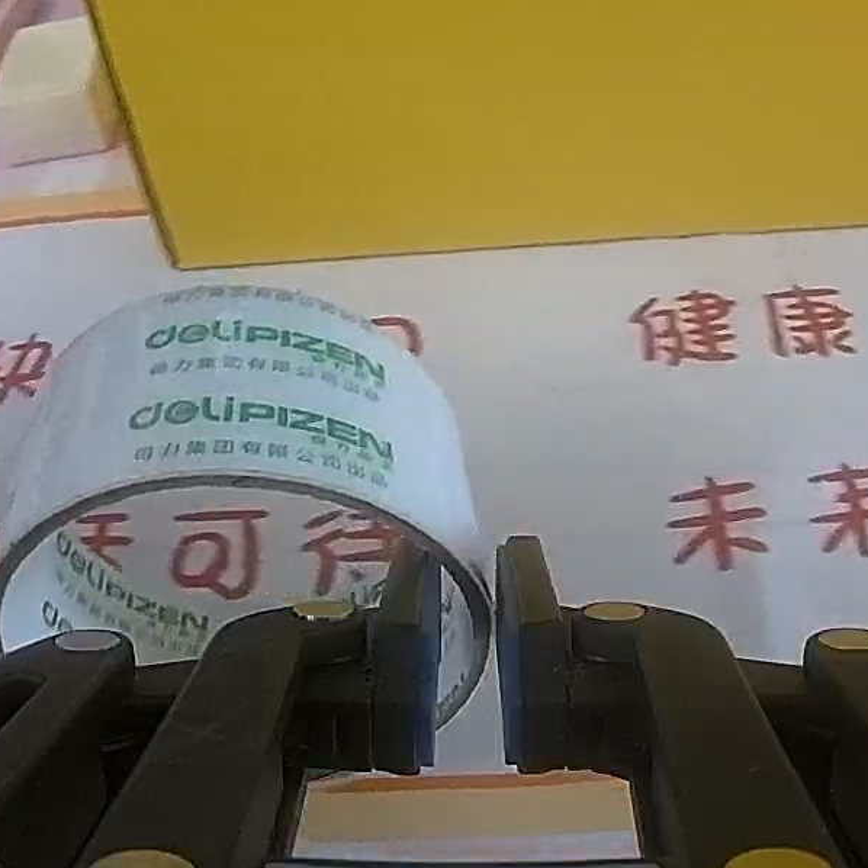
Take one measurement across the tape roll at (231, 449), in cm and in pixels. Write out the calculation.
Real size ≈ 5.8 cm
Opposite edges: (19, 452), (478, 524)
Size in the image = √((478 - 19)² + (524 - 452)²) = 465 px
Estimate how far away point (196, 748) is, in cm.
7.1
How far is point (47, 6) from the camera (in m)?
0.45
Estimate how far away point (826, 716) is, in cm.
7.8
